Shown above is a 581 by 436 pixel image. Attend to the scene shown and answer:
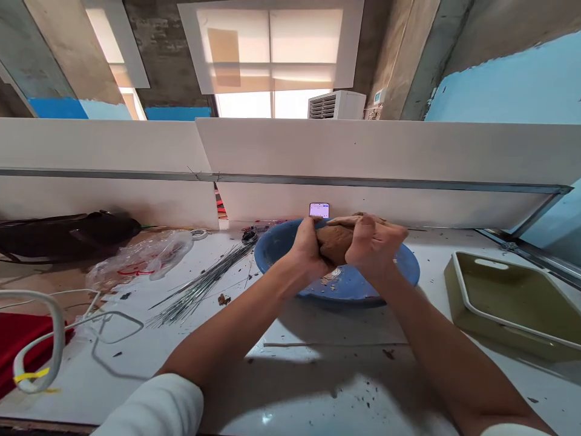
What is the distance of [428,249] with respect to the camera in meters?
0.69

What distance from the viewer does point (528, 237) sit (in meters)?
0.82

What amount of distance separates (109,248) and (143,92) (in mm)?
5063

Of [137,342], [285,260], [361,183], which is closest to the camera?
[285,260]

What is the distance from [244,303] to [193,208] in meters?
0.66

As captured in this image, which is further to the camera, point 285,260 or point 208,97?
point 208,97

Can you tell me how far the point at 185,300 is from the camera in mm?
460

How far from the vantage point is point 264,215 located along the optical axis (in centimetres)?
91.4

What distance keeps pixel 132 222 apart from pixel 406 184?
3.669ft

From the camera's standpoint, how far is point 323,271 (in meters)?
0.27

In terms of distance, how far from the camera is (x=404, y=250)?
473 mm

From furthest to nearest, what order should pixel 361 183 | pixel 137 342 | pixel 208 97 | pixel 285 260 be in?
1. pixel 208 97
2. pixel 361 183
3. pixel 137 342
4. pixel 285 260

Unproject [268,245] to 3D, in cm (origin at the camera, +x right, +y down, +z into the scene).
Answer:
(-5.7, 9.3, 48.7)

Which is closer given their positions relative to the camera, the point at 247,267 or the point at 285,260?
the point at 285,260

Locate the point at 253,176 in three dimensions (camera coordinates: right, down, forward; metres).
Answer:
(-0.132, -0.193, 0.663)

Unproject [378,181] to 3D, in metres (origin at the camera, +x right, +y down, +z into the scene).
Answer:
(0.314, -0.170, 0.665)

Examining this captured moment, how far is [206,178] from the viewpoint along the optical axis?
67.9 centimetres

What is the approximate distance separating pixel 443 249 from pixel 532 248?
51.2cm

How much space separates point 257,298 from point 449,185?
83.0 cm

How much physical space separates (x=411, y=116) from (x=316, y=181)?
1885mm

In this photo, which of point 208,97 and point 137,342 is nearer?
point 137,342

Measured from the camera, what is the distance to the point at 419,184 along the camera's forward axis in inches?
27.17

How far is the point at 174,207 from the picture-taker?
80.6 cm
